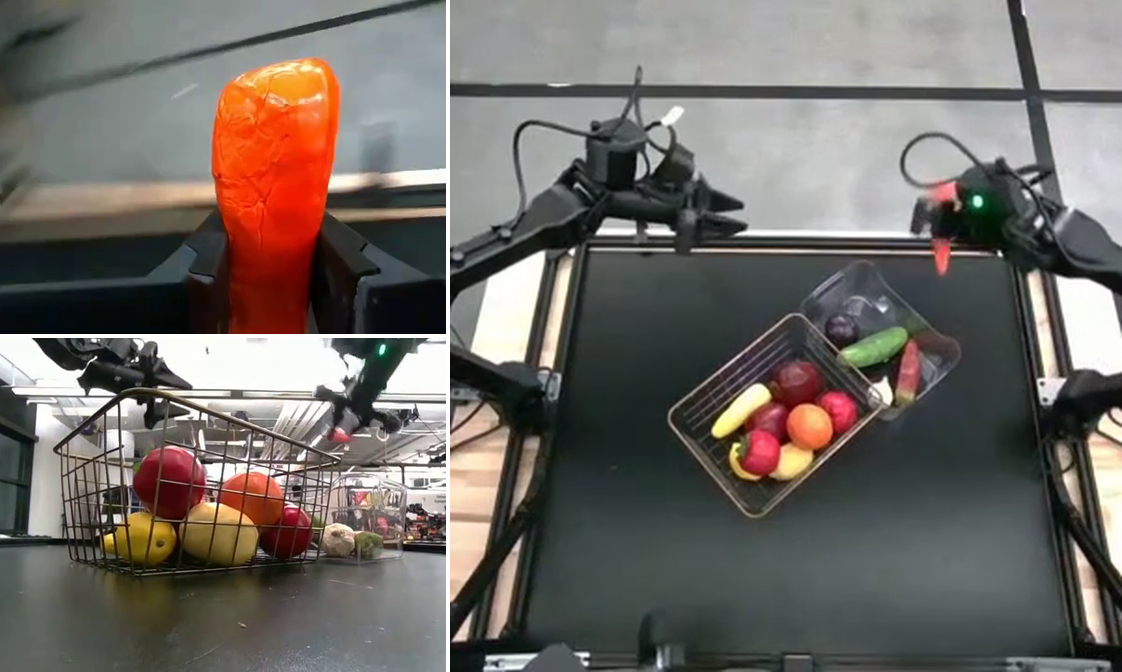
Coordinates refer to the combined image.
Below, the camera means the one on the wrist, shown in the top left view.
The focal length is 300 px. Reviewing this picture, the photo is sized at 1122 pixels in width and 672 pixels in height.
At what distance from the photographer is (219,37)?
6.281 ft

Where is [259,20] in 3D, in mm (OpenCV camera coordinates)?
(223, -905, 1840)

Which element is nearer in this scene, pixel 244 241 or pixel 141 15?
pixel 244 241

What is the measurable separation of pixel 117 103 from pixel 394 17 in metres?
1.68

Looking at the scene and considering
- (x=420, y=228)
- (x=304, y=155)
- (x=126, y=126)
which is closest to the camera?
(x=304, y=155)

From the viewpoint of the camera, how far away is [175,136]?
5.497 feet

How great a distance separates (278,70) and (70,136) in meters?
2.23

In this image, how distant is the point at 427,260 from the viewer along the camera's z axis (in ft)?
0.91

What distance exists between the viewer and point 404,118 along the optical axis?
120.5 cm

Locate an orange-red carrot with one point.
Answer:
[273, 176]

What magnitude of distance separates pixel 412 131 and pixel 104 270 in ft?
4.03

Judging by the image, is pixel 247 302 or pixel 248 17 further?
pixel 248 17

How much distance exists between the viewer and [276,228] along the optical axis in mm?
77

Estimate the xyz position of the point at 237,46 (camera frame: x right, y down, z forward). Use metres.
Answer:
(0.091, -0.732, 1.835)

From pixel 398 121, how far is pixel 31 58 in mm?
2990

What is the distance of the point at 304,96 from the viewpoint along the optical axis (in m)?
0.07

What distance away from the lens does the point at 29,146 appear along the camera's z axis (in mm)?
2199

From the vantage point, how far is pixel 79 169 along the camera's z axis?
1.87 m
